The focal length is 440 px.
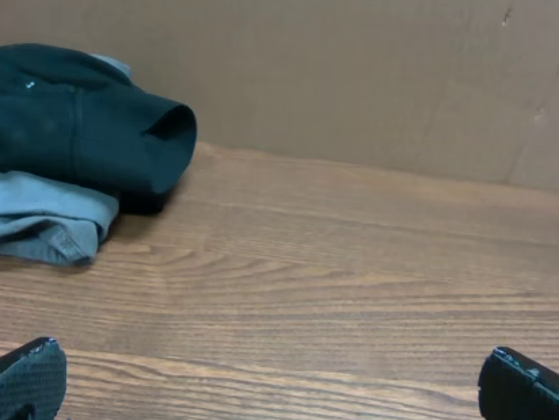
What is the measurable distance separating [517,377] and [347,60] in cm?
52.2

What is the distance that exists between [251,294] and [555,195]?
1.720ft

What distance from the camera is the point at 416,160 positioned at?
63.1 cm

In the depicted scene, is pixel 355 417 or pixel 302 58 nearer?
pixel 355 417

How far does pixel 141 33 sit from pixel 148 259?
0.304m

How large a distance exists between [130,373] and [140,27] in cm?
41.4

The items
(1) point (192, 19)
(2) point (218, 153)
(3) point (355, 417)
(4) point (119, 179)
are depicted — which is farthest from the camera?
(2) point (218, 153)

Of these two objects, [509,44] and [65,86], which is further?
[509,44]

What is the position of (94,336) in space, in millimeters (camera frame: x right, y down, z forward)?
(-127, 86, 298)

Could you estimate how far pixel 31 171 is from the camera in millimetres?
359

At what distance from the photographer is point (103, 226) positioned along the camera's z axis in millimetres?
361

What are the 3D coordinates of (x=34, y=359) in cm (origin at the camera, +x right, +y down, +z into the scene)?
(-4.7, 2.9, 8.4)

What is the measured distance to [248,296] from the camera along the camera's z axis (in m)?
0.358

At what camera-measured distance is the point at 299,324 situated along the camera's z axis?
1.113 feet

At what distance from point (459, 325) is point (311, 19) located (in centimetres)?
37.9

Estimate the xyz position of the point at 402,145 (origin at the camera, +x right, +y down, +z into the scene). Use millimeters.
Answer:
(173, -90, 618)

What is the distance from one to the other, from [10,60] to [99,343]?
315 mm

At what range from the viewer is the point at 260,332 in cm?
32.6

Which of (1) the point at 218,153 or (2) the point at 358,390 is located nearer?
(2) the point at 358,390

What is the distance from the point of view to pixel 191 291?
1.154ft

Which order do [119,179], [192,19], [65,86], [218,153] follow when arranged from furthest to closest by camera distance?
[218,153], [192,19], [65,86], [119,179]

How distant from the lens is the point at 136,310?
324 mm

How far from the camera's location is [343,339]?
0.332 m
